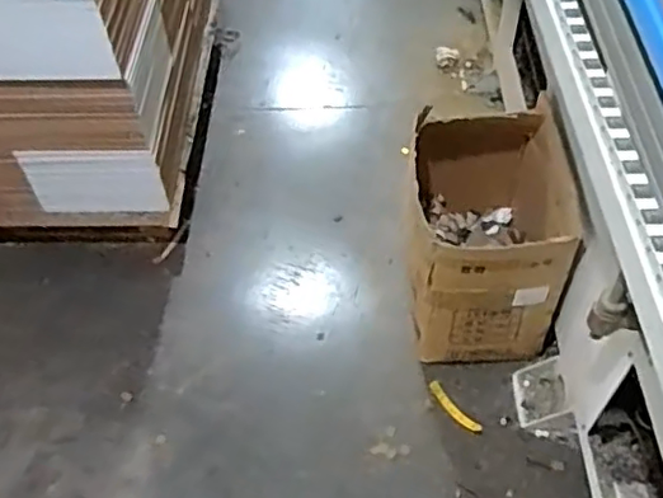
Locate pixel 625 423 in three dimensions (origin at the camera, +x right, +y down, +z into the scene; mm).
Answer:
(754, 448, 1820)

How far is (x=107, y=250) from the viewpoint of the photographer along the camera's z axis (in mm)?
2247

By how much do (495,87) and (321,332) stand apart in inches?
47.03

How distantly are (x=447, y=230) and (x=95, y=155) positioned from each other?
106.5 cm

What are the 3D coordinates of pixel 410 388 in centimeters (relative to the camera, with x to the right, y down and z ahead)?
(21.5, 37.7, 192.5)

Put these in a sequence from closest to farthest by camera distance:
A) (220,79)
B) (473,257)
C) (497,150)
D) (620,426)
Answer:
(473,257) < (620,426) < (497,150) < (220,79)

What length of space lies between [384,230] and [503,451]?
77.8cm

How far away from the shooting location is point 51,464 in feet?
5.911

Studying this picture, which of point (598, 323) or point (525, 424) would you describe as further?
point (525, 424)

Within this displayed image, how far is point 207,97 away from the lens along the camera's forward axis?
270.7 centimetres

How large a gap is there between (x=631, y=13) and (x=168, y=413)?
4.725 feet

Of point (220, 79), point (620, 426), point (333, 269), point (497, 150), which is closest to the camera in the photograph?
point (620, 426)

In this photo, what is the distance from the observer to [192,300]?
2.135 metres

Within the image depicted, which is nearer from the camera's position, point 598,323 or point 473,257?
point 598,323

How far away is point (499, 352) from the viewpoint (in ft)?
6.053

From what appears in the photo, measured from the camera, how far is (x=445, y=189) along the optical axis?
2141mm

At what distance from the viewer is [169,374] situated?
6.432 feet

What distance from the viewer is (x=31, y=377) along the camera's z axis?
197.7cm

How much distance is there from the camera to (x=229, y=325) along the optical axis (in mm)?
2089

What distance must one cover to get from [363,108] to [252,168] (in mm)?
662

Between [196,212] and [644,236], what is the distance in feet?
5.167

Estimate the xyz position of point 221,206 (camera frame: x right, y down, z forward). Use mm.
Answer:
(-361, -140, 2332)
